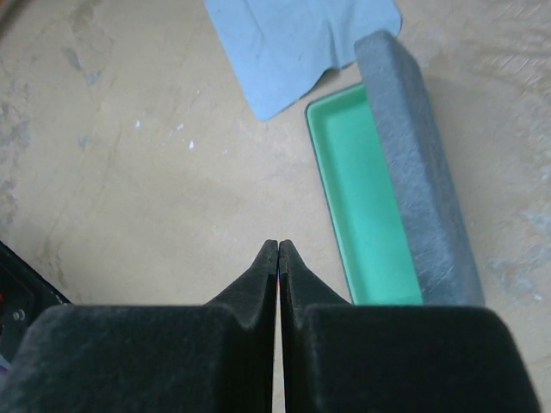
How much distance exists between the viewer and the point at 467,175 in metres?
0.221

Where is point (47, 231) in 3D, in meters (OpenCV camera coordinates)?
(-0.283, 0.024, 0.405)

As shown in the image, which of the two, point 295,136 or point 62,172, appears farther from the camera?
point 62,172

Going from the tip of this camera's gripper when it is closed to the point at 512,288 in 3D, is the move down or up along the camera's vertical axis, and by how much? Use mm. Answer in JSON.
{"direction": "down", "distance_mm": 34}

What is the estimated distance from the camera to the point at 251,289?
0.091 meters

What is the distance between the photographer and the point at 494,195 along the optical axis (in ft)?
0.706

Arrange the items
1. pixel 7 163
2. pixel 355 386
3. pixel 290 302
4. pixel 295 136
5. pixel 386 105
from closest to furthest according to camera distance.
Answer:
1. pixel 355 386
2. pixel 290 302
3. pixel 386 105
4. pixel 295 136
5. pixel 7 163

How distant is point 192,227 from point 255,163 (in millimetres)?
87

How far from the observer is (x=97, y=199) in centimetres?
36.6

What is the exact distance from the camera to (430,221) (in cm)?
15.4

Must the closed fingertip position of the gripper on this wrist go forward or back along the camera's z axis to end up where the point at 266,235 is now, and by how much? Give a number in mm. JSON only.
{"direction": "forward", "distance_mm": 134}

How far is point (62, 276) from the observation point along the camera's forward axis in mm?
397

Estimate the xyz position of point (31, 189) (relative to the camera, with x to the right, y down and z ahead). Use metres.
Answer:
(-0.310, -0.027, 0.414)

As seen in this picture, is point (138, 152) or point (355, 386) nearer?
point (355, 386)

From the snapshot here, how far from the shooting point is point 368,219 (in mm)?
248

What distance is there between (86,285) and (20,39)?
1.026ft

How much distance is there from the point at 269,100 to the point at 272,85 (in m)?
0.012

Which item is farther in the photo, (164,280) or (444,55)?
(164,280)

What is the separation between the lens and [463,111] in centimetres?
22.0

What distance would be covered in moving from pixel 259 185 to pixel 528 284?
0.201 meters

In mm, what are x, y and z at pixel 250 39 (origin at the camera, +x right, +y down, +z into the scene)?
(-25, -144, 282)

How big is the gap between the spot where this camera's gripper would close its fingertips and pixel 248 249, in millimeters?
146

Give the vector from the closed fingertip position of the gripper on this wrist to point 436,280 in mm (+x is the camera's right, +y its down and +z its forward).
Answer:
(72, 16, 2)

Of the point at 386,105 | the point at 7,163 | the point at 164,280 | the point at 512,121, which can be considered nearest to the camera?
the point at 386,105

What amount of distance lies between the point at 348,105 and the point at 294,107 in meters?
0.045

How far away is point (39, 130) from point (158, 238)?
8.84 inches

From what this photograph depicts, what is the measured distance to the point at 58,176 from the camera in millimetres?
392
